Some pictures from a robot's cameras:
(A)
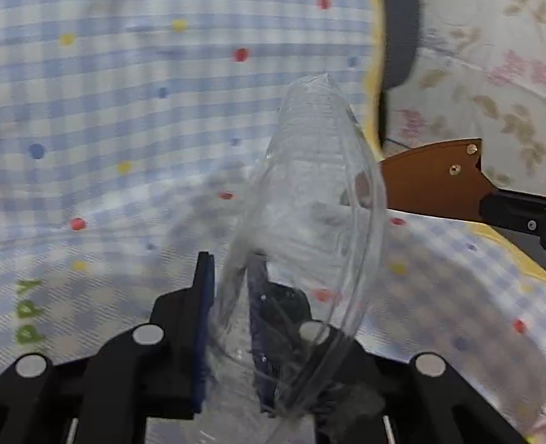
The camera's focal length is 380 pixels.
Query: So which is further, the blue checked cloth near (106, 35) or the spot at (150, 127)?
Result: spot at (150, 127)
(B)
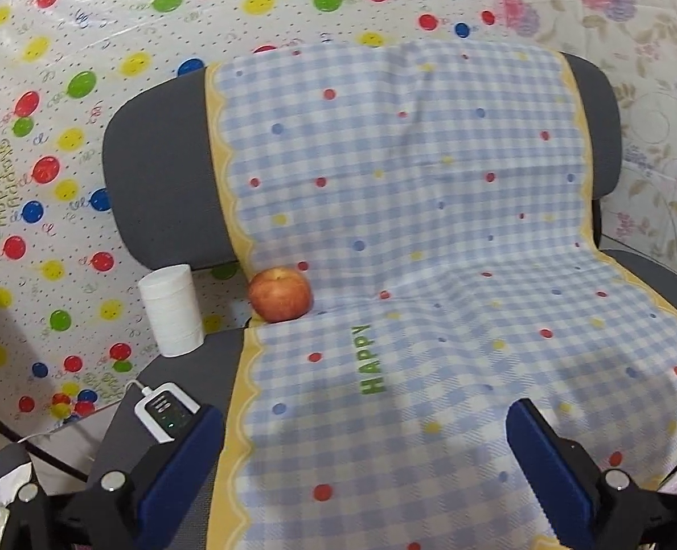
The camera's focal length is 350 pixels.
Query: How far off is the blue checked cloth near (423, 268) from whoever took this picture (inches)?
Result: 20.2
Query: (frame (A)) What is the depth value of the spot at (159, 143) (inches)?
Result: 13.9
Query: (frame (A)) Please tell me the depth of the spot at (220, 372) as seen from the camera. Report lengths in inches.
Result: 3.5
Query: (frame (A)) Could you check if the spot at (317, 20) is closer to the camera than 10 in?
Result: nope
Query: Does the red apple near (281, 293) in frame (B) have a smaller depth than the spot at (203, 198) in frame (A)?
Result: nope
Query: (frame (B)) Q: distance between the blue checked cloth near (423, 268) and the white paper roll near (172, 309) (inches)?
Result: 14.0
